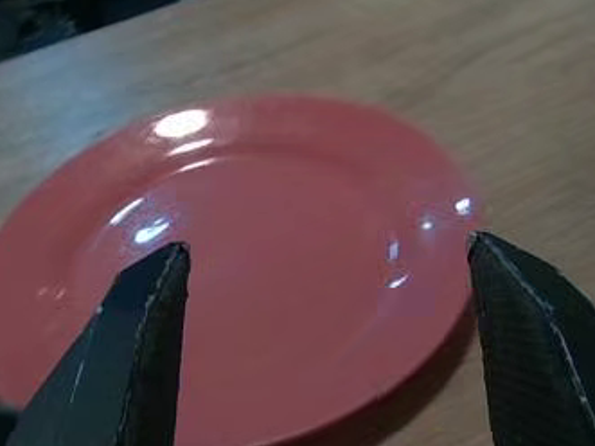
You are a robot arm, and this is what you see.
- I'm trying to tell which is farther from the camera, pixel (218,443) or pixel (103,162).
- Pixel (103,162)
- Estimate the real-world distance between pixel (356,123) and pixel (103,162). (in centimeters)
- Around 12.5 centimeters
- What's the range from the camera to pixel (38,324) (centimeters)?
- Around 27.9 centimeters
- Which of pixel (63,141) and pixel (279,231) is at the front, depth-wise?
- Pixel (279,231)
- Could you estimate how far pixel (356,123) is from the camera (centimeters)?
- Around 35.2 centimeters
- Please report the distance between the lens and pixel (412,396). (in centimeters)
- Around 23.9 centimeters
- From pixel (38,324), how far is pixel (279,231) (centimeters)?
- Around 10.1 centimeters
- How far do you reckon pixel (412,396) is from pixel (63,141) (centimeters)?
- Around 24.6 centimeters
